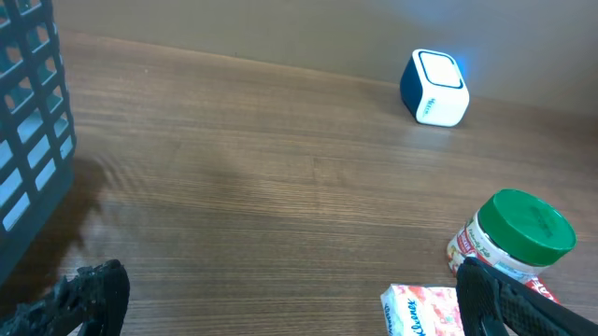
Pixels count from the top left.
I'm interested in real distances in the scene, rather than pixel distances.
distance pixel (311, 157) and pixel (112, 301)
My estimate is 12.6 inches.
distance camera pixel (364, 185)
Around 14.6 inches.
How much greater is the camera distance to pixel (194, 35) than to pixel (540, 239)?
About 12.5 inches.
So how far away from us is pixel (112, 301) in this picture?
I'd say 3.3 inches.
